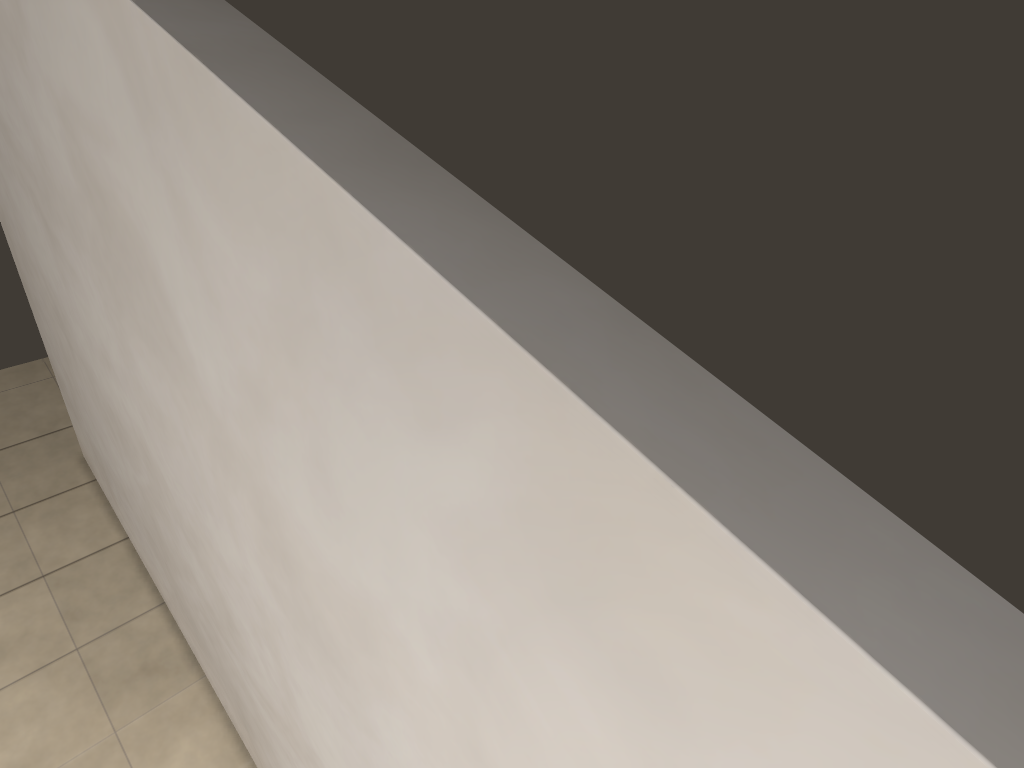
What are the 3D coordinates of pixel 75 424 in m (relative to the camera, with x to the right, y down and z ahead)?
(-1.779, 0.165, 2.505)

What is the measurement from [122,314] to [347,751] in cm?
87.0

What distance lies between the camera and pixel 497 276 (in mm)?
409

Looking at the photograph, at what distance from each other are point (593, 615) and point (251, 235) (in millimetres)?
458

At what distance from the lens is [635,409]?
0.347 metres

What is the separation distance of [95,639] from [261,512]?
1920mm

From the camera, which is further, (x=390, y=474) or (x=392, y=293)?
(x=390, y=474)

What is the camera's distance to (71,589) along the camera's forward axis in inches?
92.43

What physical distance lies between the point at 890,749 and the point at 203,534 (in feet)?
4.356

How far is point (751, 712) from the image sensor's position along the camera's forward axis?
1.081ft

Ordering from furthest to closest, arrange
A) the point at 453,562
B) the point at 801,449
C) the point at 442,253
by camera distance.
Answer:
1. the point at 453,562
2. the point at 442,253
3. the point at 801,449

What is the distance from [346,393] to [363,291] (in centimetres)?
12.1

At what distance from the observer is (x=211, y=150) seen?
1.911 ft

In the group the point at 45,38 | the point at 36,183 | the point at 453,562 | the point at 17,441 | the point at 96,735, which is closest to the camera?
the point at 453,562

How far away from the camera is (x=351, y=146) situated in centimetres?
49.2

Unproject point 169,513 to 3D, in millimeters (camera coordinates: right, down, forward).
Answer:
(-858, 324, 1540)

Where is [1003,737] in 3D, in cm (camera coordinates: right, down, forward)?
(20.4, 14.7, 25.6)

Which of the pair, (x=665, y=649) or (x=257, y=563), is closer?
(x=665, y=649)

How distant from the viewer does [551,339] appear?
375mm

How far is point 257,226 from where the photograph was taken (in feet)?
1.862

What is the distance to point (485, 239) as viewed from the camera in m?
0.440

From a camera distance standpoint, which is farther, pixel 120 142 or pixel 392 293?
pixel 120 142

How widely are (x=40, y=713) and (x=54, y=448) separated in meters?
1.165
